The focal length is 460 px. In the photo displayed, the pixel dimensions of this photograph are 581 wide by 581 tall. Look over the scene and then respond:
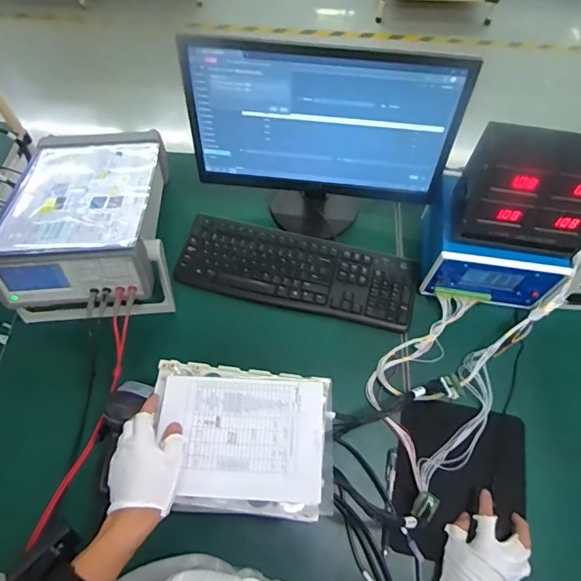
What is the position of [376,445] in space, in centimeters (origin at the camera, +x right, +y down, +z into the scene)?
(13.8, 24.8, 73.9)

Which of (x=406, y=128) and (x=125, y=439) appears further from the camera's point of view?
(x=406, y=128)

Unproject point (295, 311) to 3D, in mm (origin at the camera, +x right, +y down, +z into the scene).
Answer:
(9, 37, 835)

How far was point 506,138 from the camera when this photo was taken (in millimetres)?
620

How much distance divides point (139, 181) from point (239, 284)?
247 mm

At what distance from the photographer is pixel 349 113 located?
2.426 feet

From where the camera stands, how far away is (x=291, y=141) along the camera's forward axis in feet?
2.597

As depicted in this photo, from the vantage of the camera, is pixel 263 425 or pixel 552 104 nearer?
pixel 263 425

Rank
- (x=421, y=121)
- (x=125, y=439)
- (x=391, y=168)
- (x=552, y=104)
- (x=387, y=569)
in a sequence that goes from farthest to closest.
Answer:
(x=552, y=104) → (x=391, y=168) → (x=421, y=121) → (x=387, y=569) → (x=125, y=439)

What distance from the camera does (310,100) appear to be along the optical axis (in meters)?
0.720

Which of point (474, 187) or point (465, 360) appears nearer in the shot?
point (474, 187)

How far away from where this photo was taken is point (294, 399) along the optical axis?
610 mm

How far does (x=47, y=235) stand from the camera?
0.692 m

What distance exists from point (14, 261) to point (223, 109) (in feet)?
1.283

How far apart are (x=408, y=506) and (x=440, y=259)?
0.382 m

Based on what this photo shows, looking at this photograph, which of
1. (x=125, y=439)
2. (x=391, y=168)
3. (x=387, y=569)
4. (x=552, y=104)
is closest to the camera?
(x=125, y=439)

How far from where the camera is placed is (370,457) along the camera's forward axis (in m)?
0.734

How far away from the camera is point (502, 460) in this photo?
0.713 meters

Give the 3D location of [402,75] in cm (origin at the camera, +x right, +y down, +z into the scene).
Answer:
(16.4, -31.5, 67.8)

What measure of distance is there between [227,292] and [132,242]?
21.9cm

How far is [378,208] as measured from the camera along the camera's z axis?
92.3 cm

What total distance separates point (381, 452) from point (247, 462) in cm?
25.7

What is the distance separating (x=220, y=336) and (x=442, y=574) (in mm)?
497
